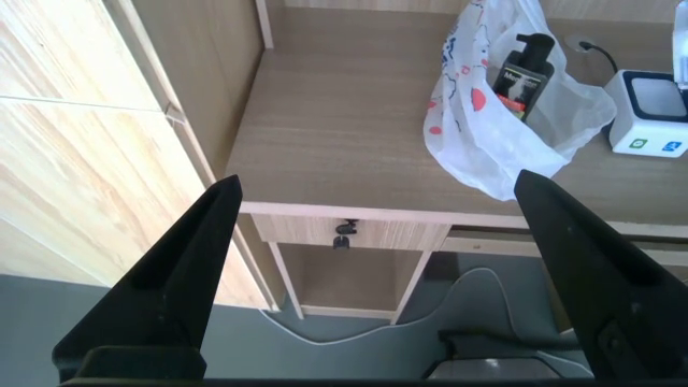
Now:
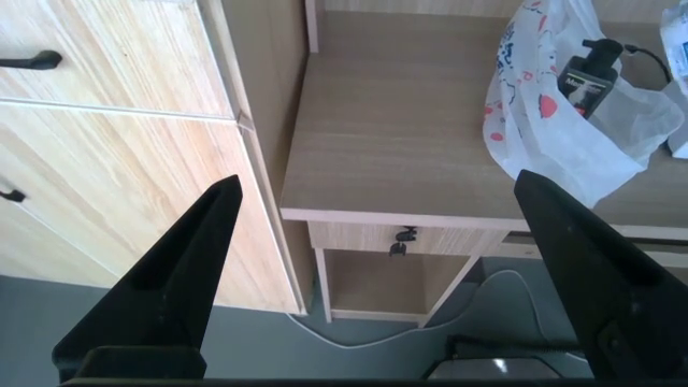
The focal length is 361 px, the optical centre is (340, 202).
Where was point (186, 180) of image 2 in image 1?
[129, 172]
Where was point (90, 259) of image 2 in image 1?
[56, 254]
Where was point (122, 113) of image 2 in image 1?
[51, 104]
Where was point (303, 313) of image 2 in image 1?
[275, 309]
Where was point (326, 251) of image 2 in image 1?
[279, 244]
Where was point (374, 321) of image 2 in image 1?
[346, 318]
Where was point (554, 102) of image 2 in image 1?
[483, 95]
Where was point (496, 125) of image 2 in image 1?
[436, 118]
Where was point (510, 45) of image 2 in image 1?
[452, 40]
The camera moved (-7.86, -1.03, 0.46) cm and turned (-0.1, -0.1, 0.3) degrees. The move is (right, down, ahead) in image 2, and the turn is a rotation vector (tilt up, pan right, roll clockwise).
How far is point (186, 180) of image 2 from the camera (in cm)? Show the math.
Same point in image 1: (129, 172)
Lens distortion: small
With the camera's turn undone = (129, 172) rotated by (0.1, 0.1, -0.3) degrees = (130, 172)
Parallax in x = 130 - 186 = -56 px
Pixels from centre = 130 - 340 = -210 px
Depth = (focal length * move right - pixels from centre * move ahead) / parallax = (361 * (-7.86) - (-210) * 0.46) / (-56) = (-2837.46 - (-96.6)) / (-56) = -2740.86 / (-56) = 48.9 cm
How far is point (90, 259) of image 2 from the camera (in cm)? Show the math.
Same point in image 1: (56, 254)
Lens distortion: small
With the camera's turn undone = (56, 254) rotated by (0.1, 0.1, -0.3) degrees = (57, 255)
Parallax in x = 57 - 90 = -33 px
Pixels from centre = 57 - 340 = -283 px
Depth = (focal length * move right - pixels from centre * move ahead) / parallax = (361 * (-7.86) - (-283) * 0.46) / (-33) = (-2837.46 - (-130.18)) / (-33) = -2707.28 / (-33) = 82.0 cm
